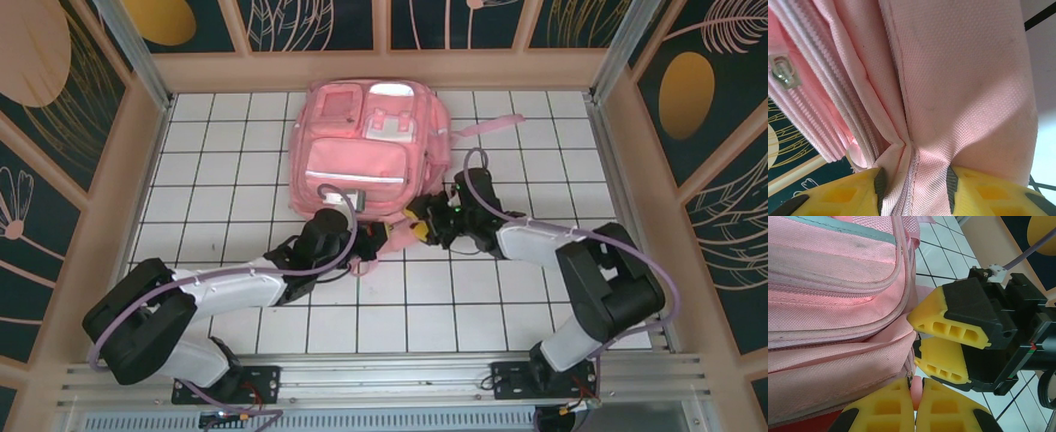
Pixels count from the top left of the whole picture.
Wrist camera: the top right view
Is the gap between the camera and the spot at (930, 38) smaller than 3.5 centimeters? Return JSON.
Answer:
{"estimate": false}
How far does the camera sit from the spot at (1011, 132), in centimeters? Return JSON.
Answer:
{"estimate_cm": 8}
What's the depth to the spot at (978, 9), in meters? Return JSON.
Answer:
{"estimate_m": 0.06}
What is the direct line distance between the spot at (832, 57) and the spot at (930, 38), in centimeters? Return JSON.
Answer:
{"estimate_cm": 4}
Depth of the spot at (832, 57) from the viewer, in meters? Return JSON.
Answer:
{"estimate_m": 0.08}
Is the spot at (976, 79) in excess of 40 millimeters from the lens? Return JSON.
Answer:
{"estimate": true}
